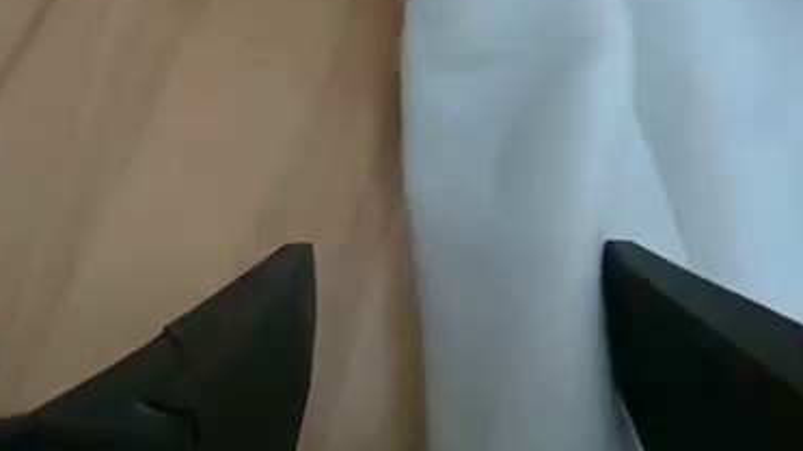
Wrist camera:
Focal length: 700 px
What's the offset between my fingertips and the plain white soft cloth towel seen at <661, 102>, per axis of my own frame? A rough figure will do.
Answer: right by 2in; up by 0in; forward by 2in
